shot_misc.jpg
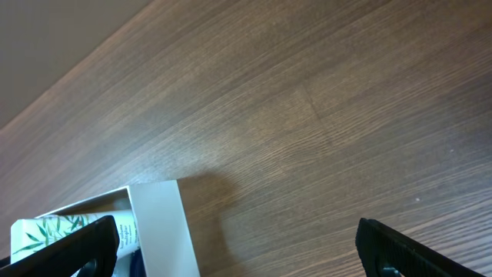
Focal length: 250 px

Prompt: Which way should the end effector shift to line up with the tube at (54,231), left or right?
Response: left

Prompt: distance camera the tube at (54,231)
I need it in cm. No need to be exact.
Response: approximately 23 centimeters

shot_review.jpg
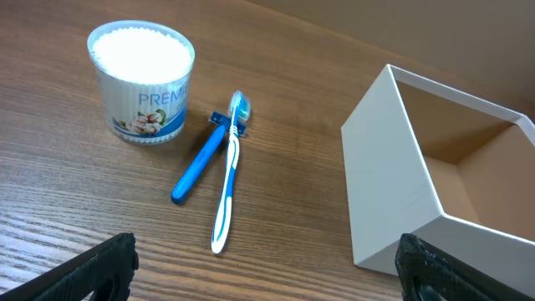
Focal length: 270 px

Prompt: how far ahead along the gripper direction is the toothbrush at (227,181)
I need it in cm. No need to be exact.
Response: approximately 14 centimeters

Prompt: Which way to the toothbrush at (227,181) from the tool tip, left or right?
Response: left

